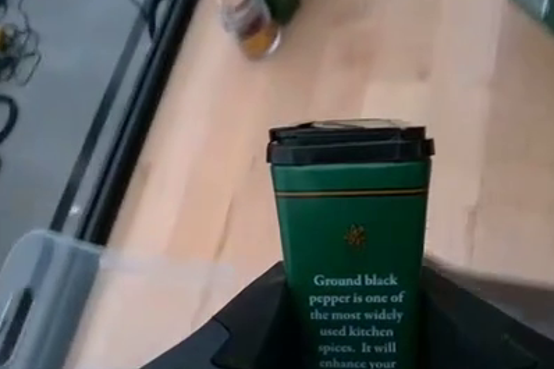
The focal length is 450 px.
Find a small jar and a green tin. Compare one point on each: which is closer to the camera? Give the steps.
Small jar: pixel (248, 21), depth ≈ 37.8 cm
Green tin: pixel (350, 165), depth ≈ 8.0 cm
Compare the depths: 8.0 < 37.8
Closer to the camera: green tin
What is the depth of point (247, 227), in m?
0.352
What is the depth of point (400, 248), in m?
0.082
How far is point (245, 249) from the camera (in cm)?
34.5
